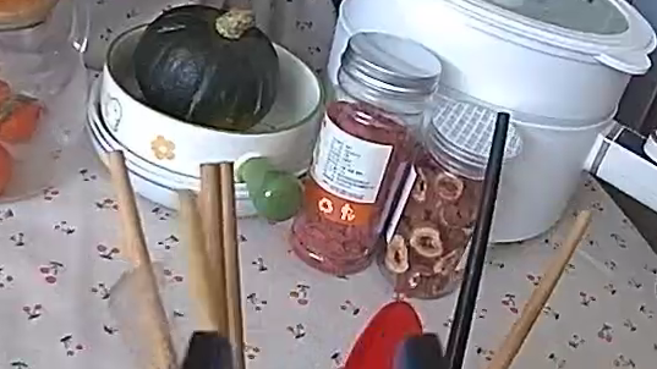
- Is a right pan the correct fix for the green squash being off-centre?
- No.
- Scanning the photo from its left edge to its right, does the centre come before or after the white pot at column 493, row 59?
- Before.
